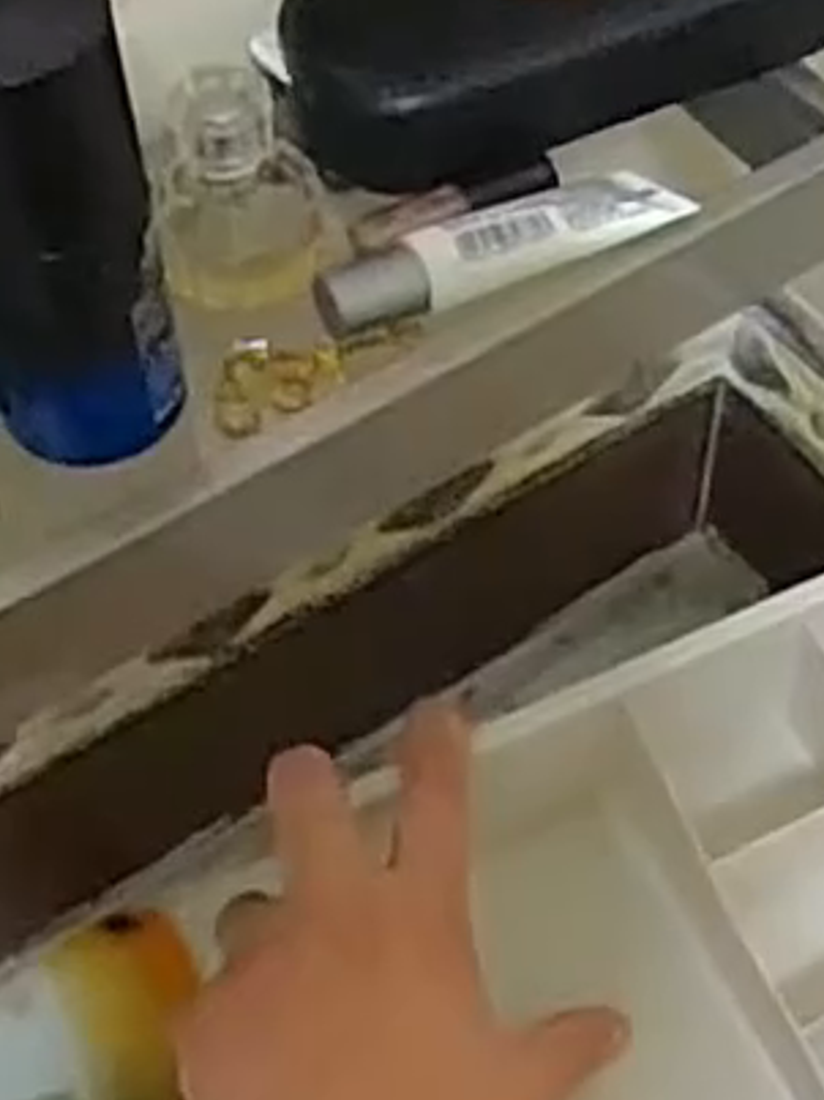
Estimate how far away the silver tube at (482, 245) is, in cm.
43.2
